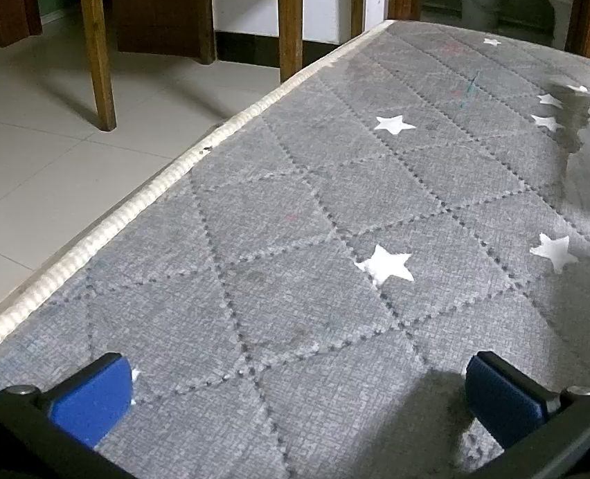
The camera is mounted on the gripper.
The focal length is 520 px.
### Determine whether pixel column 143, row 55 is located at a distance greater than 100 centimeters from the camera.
yes

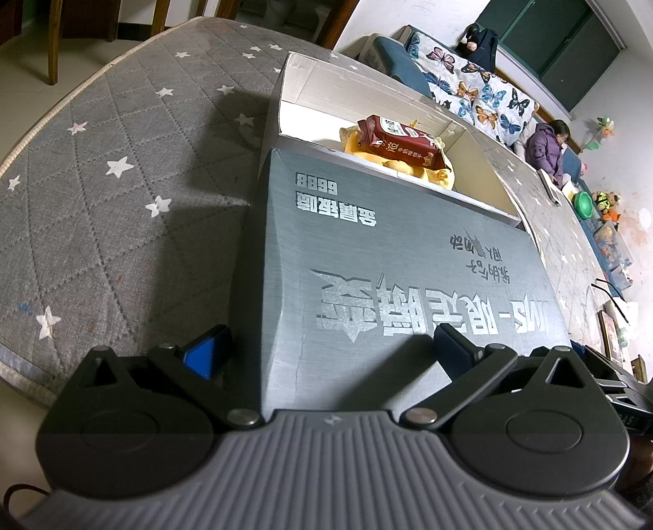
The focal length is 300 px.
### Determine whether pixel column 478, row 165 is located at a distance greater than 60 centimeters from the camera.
no

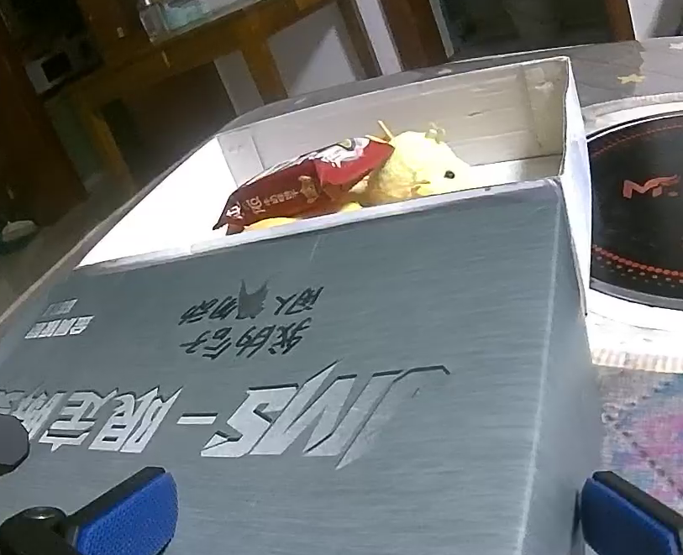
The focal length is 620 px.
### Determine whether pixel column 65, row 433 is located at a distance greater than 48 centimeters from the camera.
no

